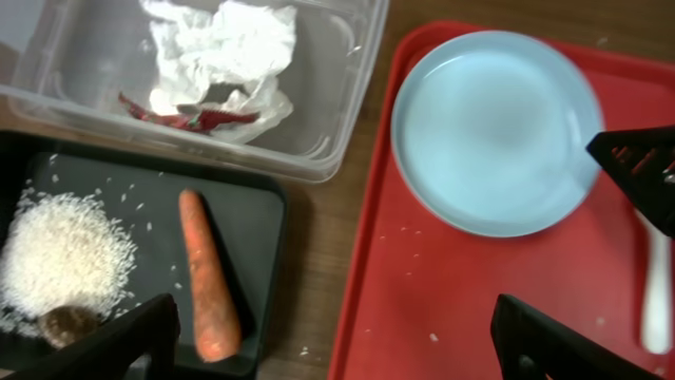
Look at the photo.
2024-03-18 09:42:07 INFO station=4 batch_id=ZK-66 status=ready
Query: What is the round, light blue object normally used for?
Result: Serving or eating food
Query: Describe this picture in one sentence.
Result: A robot gripper is over a table with a red tray holding a light blue plate, a black tray with white rice and a carrot, and a clear plastic container with crumpled white tissue and dried red chilies.
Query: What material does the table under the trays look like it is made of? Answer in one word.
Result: Wood
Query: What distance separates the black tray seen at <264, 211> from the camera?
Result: 0.314 m.
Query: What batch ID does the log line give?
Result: ZK-66
